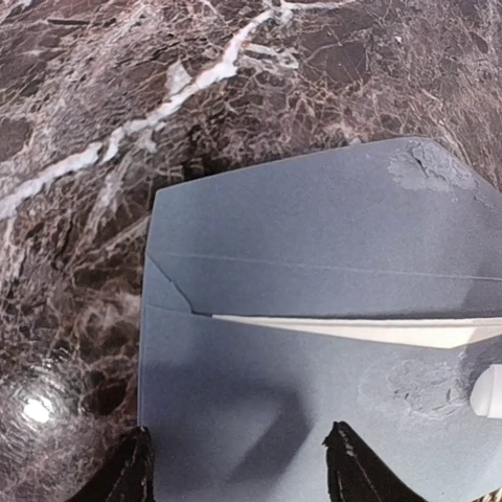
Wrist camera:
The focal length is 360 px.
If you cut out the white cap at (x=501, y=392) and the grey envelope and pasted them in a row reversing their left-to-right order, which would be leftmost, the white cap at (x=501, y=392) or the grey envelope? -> The white cap
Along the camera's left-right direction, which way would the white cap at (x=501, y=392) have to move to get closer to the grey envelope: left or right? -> Left
